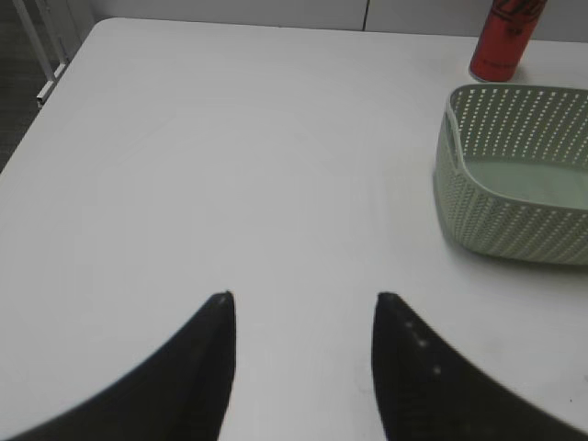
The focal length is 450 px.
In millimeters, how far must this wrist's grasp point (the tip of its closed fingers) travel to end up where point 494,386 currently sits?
54

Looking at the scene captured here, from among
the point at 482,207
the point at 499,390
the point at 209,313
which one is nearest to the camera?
the point at 499,390

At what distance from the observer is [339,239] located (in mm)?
416

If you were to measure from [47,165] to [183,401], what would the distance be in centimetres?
48.3

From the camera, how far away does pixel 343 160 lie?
48.7 cm

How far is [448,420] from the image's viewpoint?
0.067 m

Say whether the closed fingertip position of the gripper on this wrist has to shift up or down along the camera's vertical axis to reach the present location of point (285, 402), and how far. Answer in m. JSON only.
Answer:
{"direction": "down", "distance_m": 0.109}

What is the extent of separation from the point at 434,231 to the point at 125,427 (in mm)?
391

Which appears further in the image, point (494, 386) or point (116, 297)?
point (116, 297)

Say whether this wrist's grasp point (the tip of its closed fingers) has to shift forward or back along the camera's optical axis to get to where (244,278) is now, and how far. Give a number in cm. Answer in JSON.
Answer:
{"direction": "forward", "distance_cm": 26.9}

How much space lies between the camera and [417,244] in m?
0.413

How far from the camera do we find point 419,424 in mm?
81

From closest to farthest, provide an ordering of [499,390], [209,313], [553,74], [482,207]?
[499,390] → [209,313] → [482,207] → [553,74]

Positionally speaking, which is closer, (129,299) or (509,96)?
(129,299)

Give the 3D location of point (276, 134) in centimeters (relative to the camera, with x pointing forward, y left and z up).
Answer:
(51.6, 2.1, 8.1)

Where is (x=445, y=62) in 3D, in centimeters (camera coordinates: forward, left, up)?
(62.1, -20.6, 19.6)

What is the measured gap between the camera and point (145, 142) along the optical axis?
50.7 centimetres

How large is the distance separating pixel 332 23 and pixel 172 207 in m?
0.408

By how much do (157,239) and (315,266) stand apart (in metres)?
0.148

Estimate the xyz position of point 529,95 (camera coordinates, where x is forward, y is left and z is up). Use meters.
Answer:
(0.458, -0.237, 0.111)

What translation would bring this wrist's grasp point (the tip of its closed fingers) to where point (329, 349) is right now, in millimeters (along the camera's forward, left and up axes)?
(228, -25, -79)

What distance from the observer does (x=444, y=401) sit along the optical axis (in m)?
0.072

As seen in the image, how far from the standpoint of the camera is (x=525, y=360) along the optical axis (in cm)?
34.3

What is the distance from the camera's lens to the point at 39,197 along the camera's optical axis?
1.488ft

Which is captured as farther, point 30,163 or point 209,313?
point 30,163

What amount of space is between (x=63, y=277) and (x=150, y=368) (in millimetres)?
356

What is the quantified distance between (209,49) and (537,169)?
0.447 metres
